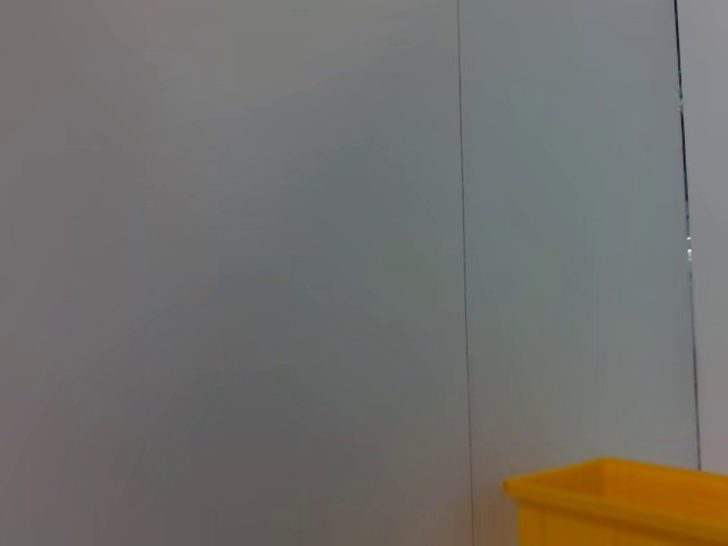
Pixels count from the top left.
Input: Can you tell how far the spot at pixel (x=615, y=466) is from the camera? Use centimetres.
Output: 61.1 centimetres
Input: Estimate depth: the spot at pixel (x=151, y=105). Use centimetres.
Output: 42.4 centimetres
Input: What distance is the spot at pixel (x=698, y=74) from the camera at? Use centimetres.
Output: 83.9 centimetres
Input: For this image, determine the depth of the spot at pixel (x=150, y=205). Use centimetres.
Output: 41.9 centimetres
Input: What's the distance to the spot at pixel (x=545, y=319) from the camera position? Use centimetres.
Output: 66.6 centimetres
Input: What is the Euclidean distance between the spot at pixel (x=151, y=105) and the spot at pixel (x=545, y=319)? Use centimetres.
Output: 41.6 centimetres
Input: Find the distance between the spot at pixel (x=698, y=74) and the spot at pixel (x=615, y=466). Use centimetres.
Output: 50.3 centimetres
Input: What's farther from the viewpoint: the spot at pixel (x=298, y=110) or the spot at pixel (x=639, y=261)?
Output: The spot at pixel (x=639, y=261)
